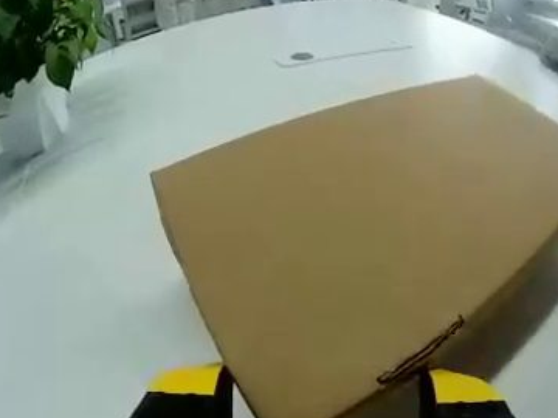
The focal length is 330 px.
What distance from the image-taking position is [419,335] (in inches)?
3.79

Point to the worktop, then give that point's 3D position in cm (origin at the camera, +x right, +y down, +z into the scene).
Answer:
(50,280), at (-21.9, 6.4, 24.8)

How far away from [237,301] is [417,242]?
74 millimetres

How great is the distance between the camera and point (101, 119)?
460 mm

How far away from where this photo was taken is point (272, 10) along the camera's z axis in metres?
0.90

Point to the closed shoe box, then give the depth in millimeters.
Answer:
[368,257], 121 millimeters

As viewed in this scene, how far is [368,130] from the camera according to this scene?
0.584 feet

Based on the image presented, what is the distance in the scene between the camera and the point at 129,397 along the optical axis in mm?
175

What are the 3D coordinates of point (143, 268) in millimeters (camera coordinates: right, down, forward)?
(-112, 47, 249)

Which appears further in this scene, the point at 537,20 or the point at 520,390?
the point at 537,20

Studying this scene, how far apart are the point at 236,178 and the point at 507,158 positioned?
0.507 ft

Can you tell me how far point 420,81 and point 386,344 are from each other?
1.539 feet

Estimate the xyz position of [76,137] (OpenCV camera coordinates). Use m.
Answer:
(-0.323, -0.113, 0.436)

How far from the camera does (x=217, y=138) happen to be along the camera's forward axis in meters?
0.37

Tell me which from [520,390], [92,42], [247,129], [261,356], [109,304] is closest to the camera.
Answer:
[261,356]

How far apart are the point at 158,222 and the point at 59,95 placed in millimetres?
385

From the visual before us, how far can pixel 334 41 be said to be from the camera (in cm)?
60.8

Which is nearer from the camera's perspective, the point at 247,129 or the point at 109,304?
the point at 109,304

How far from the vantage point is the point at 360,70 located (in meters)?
0.48
